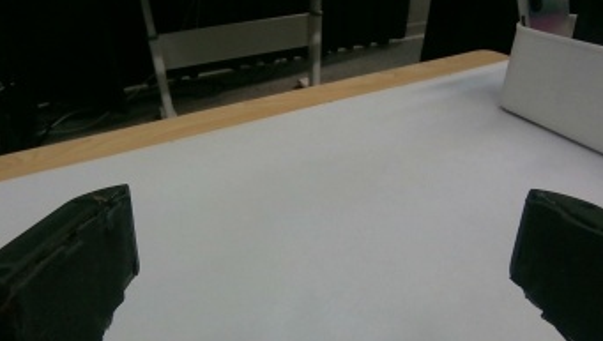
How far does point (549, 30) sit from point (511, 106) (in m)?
0.09

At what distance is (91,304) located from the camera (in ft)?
0.23

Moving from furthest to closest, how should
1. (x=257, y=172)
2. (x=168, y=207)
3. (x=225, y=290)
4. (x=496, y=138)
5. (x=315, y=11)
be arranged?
(x=315, y=11)
(x=496, y=138)
(x=257, y=172)
(x=168, y=207)
(x=225, y=290)

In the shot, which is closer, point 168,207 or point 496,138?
point 168,207

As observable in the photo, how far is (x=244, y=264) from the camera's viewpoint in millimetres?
266

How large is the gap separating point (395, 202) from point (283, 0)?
197.1 centimetres

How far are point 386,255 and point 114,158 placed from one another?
0.28 m

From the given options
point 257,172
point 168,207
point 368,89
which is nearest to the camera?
point 168,207

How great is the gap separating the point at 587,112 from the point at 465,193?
162mm

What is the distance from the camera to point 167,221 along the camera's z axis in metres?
0.30

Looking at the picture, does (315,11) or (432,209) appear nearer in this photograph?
(432,209)

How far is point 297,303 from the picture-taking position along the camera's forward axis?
239 millimetres

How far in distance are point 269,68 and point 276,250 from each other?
219.1 cm

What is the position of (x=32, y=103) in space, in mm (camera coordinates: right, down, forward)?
(-1253, -313, 1750)

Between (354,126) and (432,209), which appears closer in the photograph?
(432,209)

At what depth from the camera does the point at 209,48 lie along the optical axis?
1.73 meters

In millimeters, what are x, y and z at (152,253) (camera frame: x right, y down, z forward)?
(-108, 61, 273)

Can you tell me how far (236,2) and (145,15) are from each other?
567mm

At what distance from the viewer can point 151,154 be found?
38.2cm

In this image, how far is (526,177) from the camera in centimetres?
35.3

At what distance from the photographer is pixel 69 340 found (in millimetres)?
64

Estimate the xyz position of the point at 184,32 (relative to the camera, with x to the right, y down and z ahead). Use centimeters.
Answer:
(-49.7, -58.5, 164.0)

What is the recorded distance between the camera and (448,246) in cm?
28.2
